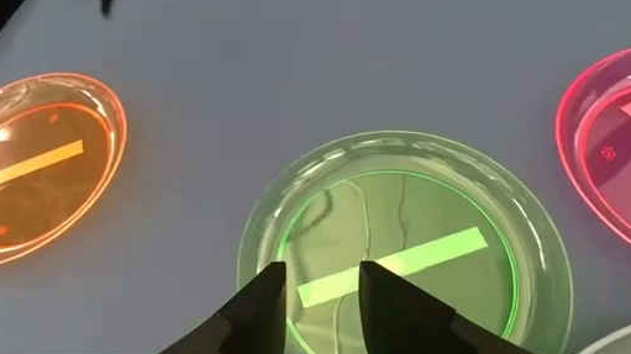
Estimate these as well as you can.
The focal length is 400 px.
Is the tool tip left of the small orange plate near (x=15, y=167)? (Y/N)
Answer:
N
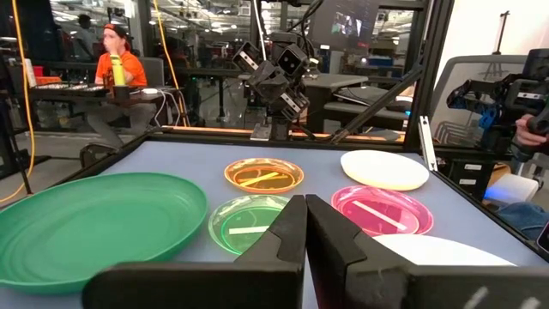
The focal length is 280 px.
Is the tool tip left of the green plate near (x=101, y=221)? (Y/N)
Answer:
N
